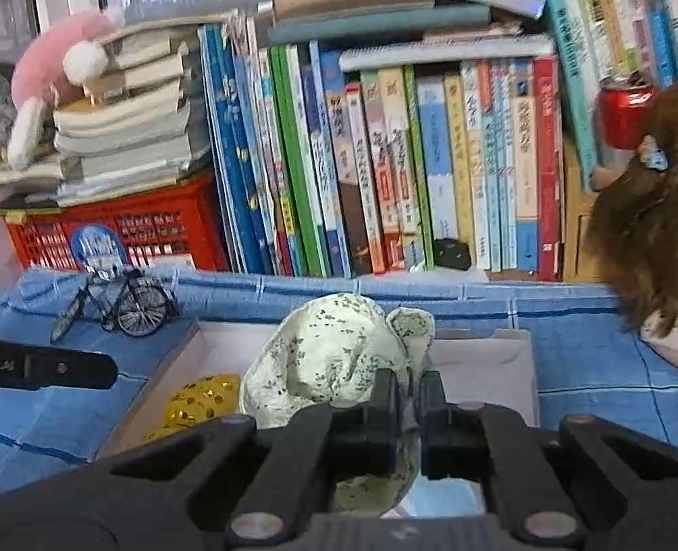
> Which of the spot at column 94, row 325 and the pale green floral cloth @ column 331, row 357 is at the greater distance from the camera? Answer in a sentence.
I think the spot at column 94, row 325.
> I need to know: is the spot at column 473, row 53 over 20 centimetres from the camera?
Yes.
> how far apart the pale green floral cloth @ column 331, row 357 and the spot at column 333, row 391
Answer in a sentence.
It's about 1.0 centimetres.
> Tell me whether the spot at column 518, row 298 is closer to the camera than the spot at column 534, row 475.
No.
> From the camera, how far is the spot at column 284, row 107? Tell me briefly.
About 49.3 centimetres.
